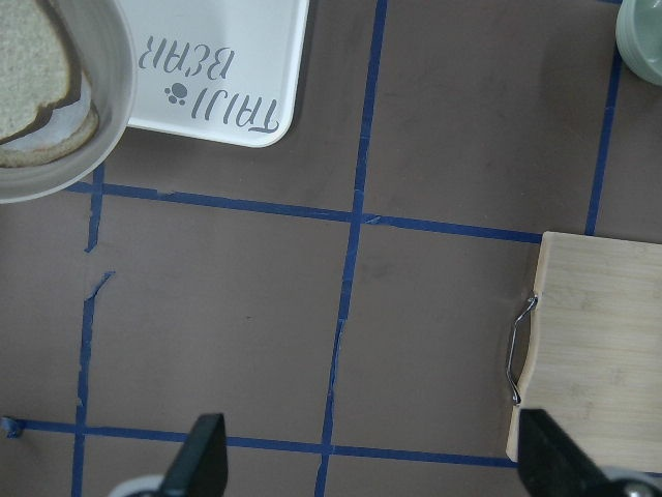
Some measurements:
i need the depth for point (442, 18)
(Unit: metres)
Roughly 0.454 m from the viewpoint.
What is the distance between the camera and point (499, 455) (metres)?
Close to 0.504 m.
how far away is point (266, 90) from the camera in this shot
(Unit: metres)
Roughly 0.449 m from the viewpoint.
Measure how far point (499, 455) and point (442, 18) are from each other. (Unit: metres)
0.443 m or so.
